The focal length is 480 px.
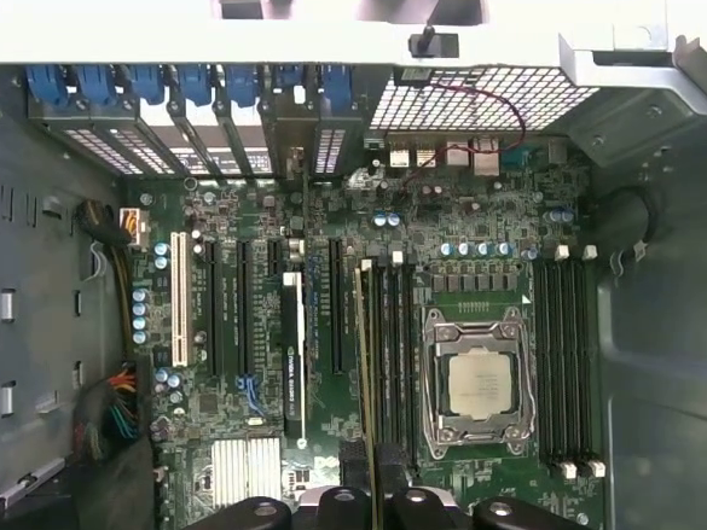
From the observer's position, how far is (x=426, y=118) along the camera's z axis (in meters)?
0.278

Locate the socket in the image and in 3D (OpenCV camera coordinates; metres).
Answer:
(477,389), at (0.084, 0.084, 0.324)

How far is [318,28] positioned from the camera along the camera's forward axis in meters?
0.181

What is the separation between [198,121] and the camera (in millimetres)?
225

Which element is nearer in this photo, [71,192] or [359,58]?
[359,58]

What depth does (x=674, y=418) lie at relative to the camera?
276mm

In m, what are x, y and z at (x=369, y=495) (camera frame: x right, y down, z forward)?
(0.004, 0.057, 0.116)

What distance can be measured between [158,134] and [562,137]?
249mm

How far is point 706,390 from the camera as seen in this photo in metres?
0.254

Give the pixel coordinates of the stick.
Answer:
(364, 370)

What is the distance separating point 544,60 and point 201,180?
8.75 inches

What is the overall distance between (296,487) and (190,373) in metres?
0.104

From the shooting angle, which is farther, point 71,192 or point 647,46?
point 71,192

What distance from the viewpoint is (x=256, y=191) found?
1.069ft

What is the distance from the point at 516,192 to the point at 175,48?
0.250 meters

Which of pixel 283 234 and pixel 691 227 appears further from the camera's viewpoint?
pixel 283 234

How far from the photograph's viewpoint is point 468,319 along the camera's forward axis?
1.095 ft

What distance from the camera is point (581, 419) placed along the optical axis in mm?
336

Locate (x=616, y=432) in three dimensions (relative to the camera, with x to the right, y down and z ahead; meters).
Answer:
(0.181, 0.115, 0.327)
